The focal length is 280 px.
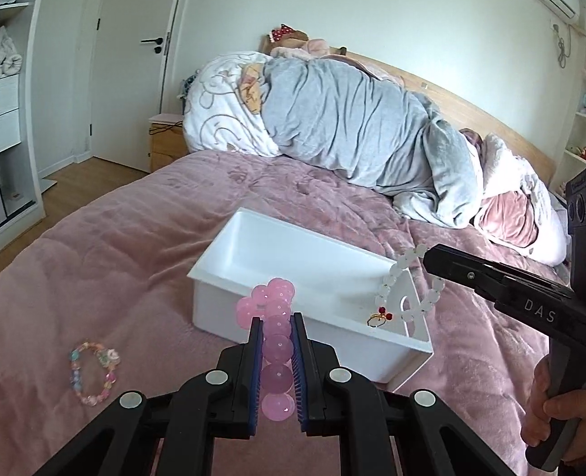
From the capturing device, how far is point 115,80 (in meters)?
1.497

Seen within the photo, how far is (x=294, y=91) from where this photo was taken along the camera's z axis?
0.814 metres

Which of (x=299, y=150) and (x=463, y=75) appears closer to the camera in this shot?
(x=299, y=150)

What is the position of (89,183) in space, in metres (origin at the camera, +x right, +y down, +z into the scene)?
(-1.421, -0.415, 1.548)

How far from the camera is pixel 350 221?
2.390 ft

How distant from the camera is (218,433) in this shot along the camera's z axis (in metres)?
0.060

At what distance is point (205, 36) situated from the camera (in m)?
1.302

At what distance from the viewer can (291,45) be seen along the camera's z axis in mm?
1188

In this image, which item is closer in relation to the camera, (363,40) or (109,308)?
(109,308)

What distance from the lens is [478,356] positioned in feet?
1.243

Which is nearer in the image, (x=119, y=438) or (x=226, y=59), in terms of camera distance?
(x=119, y=438)

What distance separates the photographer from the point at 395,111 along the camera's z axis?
2.805 ft

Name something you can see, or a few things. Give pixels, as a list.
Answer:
- pink bead bracelet [275,304]
- pastel bead bracelet [92,371]
- white box [223,258]

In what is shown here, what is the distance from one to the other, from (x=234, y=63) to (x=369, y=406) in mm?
1050

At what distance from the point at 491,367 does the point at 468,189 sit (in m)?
0.579

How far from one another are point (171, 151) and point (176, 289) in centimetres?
118.9

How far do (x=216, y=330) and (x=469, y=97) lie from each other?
163.7cm

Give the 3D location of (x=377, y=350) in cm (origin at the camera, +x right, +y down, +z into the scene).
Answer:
(9.9, 12.7, 29.0)
